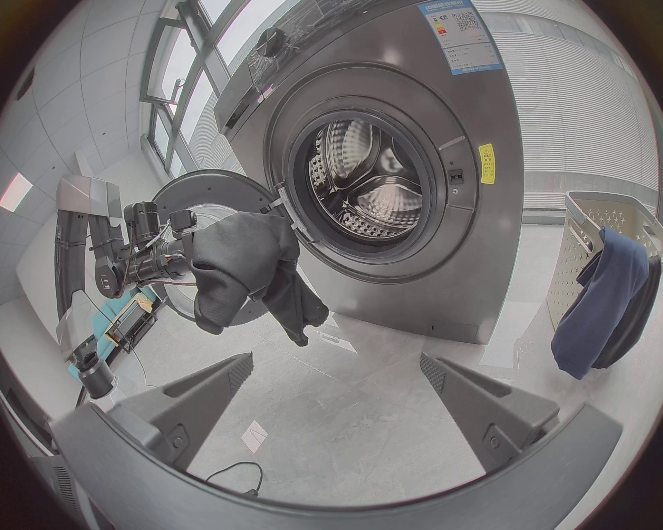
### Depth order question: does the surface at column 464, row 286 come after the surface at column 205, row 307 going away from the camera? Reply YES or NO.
YES

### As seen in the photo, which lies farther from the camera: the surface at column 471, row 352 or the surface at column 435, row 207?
The surface at column 471, row 352

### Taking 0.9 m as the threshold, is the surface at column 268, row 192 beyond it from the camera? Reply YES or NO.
NO

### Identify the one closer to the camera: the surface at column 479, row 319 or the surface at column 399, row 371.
The surface at column 479, row 319

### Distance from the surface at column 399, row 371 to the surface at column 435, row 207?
0.450 m

